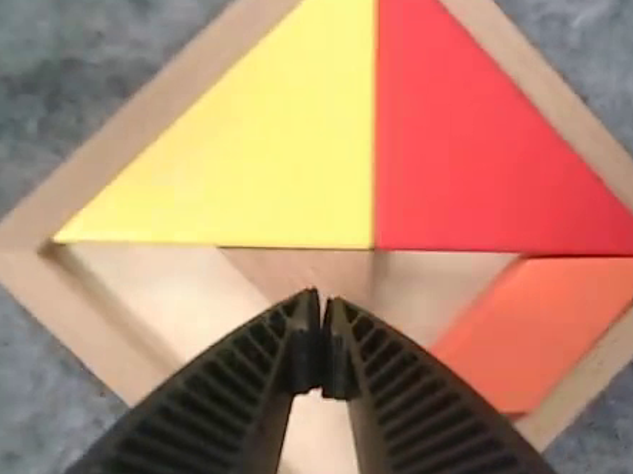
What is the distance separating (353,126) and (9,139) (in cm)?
7.8

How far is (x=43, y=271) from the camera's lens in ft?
0.49

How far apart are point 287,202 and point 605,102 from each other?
0.08 meters

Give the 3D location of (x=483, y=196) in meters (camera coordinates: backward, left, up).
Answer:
(-0.147, -0.038, 0.009)

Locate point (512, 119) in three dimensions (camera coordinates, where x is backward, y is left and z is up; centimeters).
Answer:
(-14.8, -4.6, 2.7)

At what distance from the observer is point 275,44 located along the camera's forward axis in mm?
145

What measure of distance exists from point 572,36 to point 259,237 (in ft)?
0.29

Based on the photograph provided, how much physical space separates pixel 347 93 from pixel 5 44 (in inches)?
3.09

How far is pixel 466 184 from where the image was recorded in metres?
0.15

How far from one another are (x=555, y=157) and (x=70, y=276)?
4.51 inches

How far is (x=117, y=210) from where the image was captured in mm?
146

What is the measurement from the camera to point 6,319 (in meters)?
0.15

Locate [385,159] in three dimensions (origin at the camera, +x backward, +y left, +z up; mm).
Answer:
(-145, -16, 18)

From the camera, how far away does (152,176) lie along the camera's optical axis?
146mm

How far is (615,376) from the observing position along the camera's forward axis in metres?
0.16

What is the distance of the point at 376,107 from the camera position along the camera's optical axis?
0.476 ft

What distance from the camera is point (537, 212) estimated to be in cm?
14.8

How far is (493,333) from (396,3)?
7.9 cm
